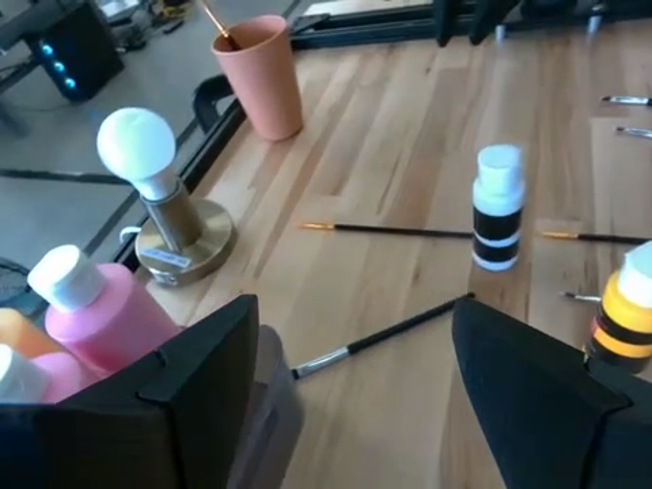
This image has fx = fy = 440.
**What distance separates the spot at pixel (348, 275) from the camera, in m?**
0.375 metres

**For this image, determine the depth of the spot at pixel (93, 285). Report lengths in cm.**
21.4 centimetres

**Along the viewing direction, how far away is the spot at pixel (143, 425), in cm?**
5.2 centimetres

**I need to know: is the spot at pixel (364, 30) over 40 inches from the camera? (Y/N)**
N

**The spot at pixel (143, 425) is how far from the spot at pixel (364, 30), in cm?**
70.0 centimetres

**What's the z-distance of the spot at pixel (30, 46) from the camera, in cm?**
284.5 centimetres

